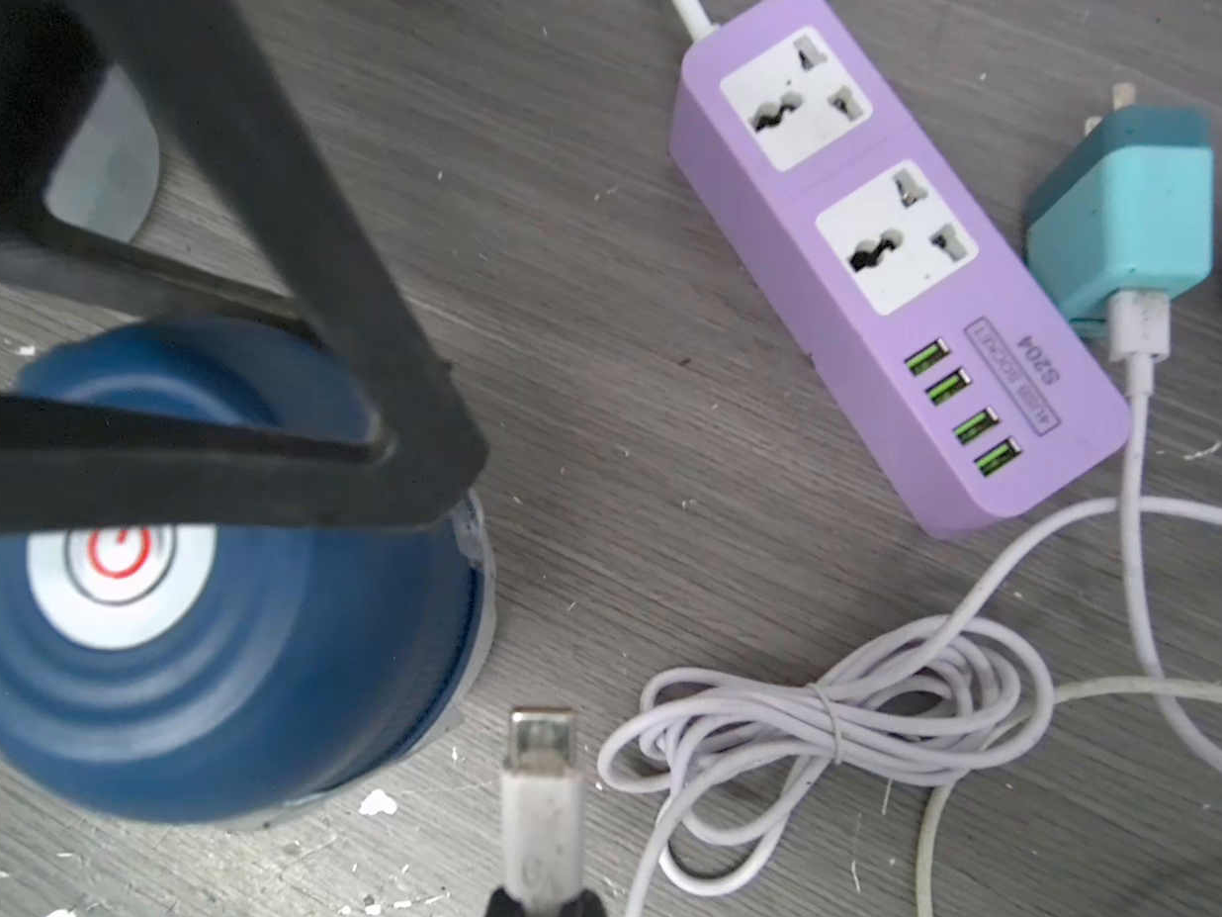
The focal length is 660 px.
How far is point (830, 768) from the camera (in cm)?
19.5
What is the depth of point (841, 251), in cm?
18.4
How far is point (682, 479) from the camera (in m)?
0.210
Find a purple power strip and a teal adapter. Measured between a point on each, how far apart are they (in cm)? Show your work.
Purple power strip: pixel (981, 404), depth: about 17.5 cm
Teal adapter: pixel (1119, 219), depth: about 16.9 cm
Gap in the image plane: about 5.3 cm
Depth gap = 17.5 - 16.9 = 0.6 cm
Distance = sqrt(gap in the image plane^2 + depth gap^2) = sqrt(5.3^2 + 0.6^2) = 5.3 cm
